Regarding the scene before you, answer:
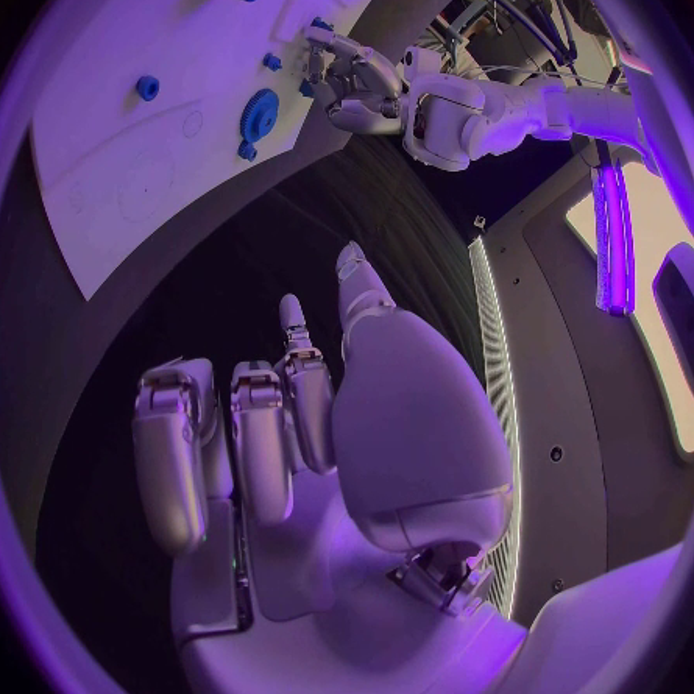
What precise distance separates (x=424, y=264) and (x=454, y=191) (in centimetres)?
166.6

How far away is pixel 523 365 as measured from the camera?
1.317 meters

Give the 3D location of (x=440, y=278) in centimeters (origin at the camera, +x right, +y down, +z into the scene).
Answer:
(72.5, -42.4, 150.0)

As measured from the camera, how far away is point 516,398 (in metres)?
1.259

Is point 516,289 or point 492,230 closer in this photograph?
point 516,289

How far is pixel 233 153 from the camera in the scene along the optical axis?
0.205 m

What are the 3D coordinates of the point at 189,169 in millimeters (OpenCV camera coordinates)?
(-169, -151, 156)

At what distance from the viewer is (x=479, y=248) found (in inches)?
93.80

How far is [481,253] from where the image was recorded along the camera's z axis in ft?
7.639

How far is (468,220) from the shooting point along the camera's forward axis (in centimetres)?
238.6

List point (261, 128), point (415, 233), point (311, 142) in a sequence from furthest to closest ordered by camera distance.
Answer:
1. point (415, 233)
2. point (311, 142)
3. point (261, 128)

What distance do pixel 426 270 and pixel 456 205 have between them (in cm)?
168.0

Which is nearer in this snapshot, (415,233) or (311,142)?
(311,142)

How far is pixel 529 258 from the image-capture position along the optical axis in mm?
1602

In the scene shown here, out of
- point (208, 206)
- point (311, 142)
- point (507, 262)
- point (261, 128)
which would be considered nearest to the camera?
point (261, 128)

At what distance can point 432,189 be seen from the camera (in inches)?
90.13

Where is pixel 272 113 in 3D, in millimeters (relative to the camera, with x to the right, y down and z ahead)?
(-93, -229, 186)

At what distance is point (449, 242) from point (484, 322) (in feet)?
2.553

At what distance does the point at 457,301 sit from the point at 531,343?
0.692 meters

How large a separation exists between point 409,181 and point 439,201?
724 millimetres

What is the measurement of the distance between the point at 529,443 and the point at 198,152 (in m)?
1.781

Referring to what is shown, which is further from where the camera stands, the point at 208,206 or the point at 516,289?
the point at 516,289

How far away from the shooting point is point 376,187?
4.272ft
